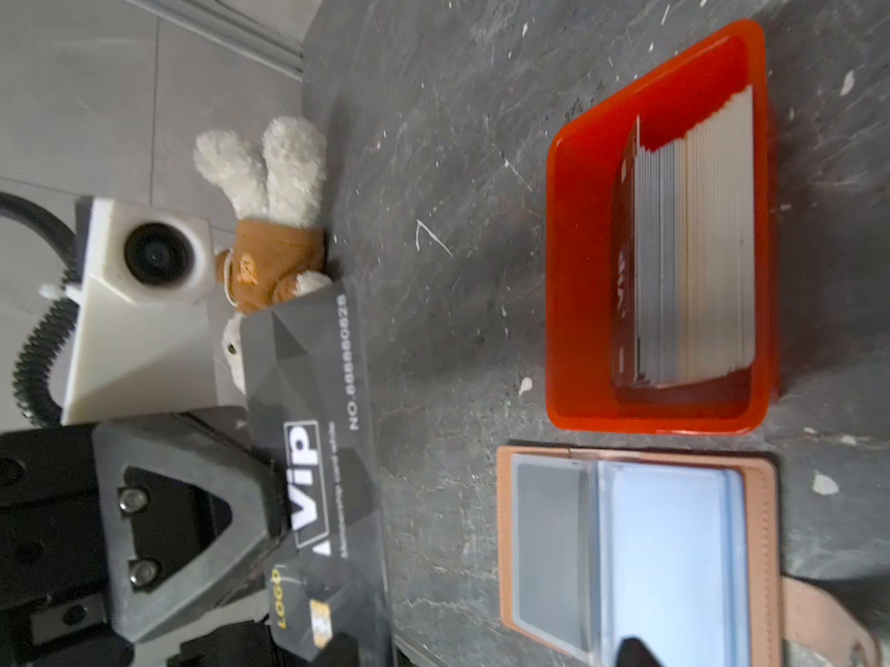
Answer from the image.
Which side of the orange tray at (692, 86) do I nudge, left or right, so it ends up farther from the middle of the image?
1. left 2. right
1
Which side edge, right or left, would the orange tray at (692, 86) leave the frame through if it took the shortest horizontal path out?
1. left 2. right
2
